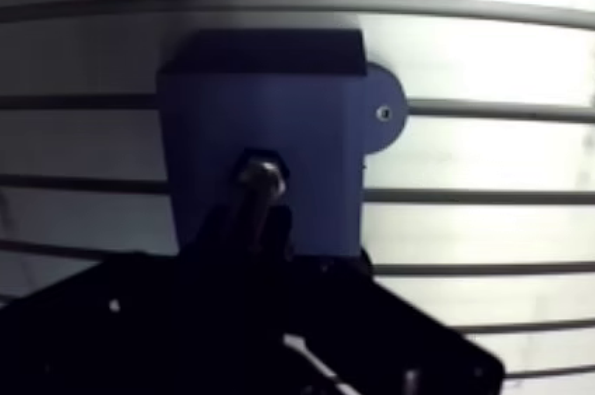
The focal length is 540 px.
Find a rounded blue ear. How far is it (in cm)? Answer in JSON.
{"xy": [388, 104], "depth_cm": 24.7}
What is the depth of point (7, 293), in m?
0.317
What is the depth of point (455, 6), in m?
0.241
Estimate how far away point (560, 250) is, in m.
0.299
